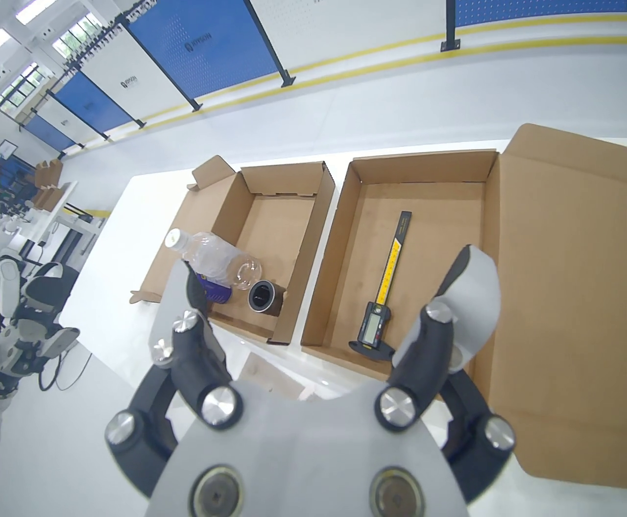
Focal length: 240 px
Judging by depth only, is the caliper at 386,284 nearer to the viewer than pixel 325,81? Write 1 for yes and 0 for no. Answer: 1
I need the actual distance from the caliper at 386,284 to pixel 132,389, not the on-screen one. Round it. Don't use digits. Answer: One hundred eighty-nine centimetres
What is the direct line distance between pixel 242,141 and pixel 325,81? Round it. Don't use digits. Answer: Ninety-five centimetres
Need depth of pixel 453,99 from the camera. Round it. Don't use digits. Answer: One hundred forty-four centimetres
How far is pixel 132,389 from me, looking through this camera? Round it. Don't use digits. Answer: One hundred forty-four centimetres
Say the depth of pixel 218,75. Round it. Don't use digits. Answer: Two hundred fifty-five centimetres
